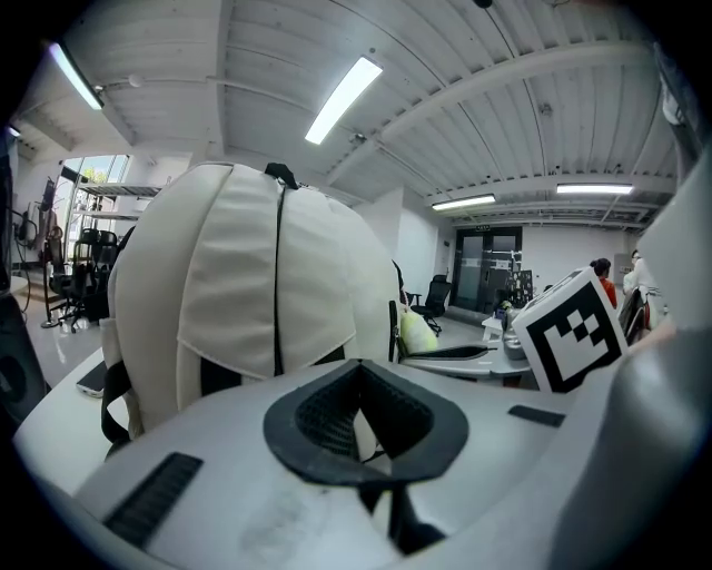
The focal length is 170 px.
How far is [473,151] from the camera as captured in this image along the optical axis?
5.836 feet

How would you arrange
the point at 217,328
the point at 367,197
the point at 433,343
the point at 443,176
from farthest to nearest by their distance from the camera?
the point at 367,197
the point at 443,176
the point at 433,343
the point at 217,328

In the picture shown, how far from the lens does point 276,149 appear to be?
2.218m

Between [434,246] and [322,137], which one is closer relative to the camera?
[322,137]

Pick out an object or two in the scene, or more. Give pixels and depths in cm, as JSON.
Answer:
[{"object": "backpack", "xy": [245, 291], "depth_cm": 10.5}]

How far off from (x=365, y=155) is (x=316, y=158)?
971 millimetres

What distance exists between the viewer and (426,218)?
370.6 cm

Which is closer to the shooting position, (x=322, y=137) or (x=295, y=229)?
(x=295, y=229)

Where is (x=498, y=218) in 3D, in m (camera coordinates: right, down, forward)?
(3.662, -1.631, 3.487)

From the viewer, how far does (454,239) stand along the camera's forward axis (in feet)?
15.483

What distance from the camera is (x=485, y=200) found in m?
2.304

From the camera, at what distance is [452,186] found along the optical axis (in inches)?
113.24

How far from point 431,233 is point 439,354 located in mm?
4265

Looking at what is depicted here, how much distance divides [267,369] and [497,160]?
10.827 feet

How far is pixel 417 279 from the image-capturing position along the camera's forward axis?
3.740 meters

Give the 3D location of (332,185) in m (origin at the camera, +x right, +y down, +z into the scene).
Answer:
(-0.560, -2.066, 3.314)

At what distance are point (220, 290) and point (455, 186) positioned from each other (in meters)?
3.925

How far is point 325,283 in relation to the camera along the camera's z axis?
14.5cm
